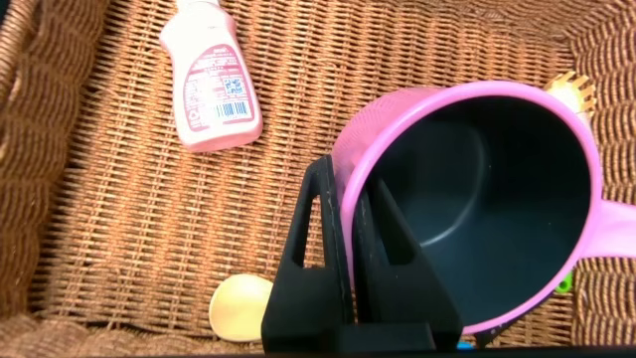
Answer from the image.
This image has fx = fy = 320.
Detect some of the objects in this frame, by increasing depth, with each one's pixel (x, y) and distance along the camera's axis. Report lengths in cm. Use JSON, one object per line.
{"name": "yellow spoon", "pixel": [238, 306], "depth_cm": 19.7}
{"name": "pink bottle", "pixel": [216, 103], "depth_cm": 20.1}
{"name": "wicker basket", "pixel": [116, 239], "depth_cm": 21.0}
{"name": "green plastic object", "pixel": [565, 285], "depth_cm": 25.1}

